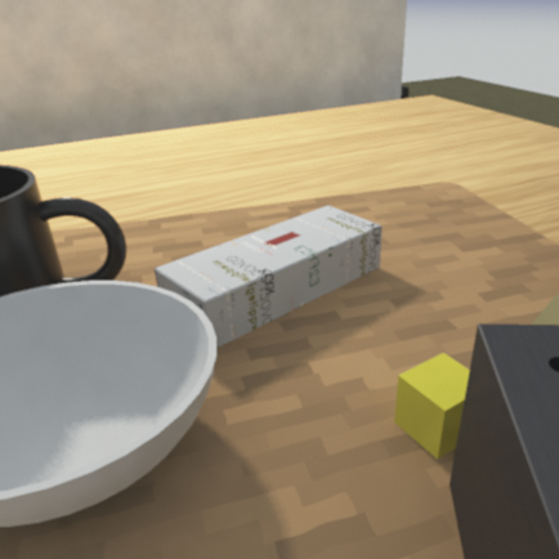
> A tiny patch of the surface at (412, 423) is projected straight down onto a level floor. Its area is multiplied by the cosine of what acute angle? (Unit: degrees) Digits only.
90
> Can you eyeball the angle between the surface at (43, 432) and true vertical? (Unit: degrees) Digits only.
90
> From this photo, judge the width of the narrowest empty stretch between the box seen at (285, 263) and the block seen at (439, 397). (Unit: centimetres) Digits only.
9.9
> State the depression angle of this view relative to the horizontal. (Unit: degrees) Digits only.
29
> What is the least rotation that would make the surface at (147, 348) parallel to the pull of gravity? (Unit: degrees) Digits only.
40
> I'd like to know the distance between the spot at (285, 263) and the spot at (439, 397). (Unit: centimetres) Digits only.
12.5
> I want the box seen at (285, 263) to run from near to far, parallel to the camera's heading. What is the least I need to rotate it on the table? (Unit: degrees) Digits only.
51
